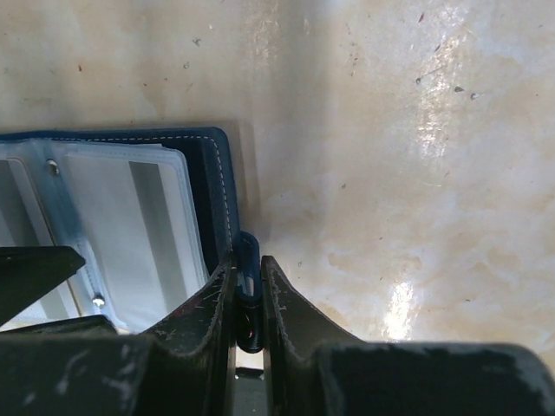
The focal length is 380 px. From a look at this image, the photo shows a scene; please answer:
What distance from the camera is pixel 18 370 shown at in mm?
30

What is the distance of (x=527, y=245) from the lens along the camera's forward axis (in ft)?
0.463

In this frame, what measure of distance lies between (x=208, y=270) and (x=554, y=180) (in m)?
0.128

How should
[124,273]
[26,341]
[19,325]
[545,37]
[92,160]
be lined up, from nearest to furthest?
[26,341], [545,37], [92,160], [124,273], [19,325]

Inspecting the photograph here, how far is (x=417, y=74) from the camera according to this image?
0.120m

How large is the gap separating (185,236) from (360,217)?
68 mm

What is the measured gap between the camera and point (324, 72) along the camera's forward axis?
123 millimetres

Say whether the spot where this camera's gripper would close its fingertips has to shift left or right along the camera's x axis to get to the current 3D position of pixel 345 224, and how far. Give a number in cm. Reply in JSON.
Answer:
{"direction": "right", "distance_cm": 3.7}

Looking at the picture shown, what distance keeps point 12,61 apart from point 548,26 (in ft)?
0.585

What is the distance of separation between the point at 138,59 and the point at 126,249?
0.246 feet

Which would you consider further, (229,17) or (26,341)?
(229,17)

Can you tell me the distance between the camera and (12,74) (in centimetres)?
13.7

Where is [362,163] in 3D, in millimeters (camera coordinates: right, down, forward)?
(30, -16, 135)

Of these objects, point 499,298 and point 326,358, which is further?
point 499,298

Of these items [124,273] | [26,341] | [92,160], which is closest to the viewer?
[26,341]

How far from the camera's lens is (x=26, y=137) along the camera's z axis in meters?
0.147

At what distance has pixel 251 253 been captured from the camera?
0.140 m

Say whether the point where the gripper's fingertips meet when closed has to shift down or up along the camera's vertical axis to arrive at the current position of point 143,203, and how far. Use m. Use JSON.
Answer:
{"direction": "up", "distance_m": 0.023}

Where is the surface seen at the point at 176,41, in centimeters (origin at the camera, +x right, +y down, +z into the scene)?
(-3.4, -5.6, 12.4)

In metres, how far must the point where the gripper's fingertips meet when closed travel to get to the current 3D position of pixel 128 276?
0.056

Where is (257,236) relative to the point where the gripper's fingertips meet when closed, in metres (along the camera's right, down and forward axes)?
(0.002, -0.010, 0.008)

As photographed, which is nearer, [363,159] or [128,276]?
[363,159]

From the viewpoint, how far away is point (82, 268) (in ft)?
0.538

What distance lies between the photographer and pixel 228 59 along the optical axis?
12.5 centimetres

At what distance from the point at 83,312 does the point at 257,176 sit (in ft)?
0.365

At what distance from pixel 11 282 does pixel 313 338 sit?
0.133 metres

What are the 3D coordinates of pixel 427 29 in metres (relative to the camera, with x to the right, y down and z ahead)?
(0.045, -0.053, 0.113)
